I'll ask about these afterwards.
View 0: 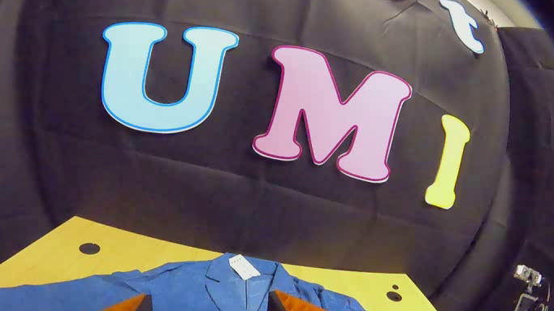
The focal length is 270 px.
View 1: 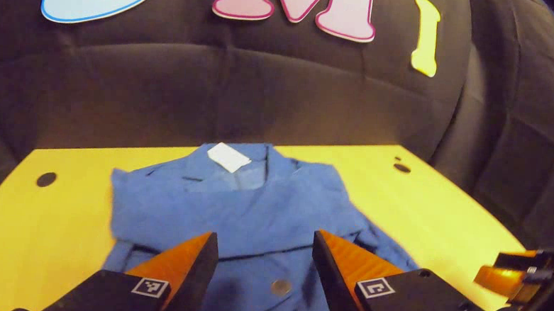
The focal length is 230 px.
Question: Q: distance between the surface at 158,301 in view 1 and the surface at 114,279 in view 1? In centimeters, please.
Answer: about 2.6 cm

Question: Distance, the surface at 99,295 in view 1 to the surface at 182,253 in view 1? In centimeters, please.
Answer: about 6.6 cm

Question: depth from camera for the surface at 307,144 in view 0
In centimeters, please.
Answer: about 53.0 cm

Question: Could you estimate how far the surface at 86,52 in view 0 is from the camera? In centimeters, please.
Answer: about 43.4 cm

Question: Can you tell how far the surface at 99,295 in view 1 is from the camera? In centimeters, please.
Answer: about 4.9 cm

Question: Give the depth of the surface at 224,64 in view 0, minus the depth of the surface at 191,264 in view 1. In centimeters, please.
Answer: 39.4 cm

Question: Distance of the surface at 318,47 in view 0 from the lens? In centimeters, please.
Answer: about 48.6 cm

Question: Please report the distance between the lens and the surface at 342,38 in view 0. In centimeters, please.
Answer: about 48.2 cm

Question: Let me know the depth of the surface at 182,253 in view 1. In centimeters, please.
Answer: about 11.4 cm

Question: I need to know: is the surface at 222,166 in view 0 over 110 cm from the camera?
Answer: no

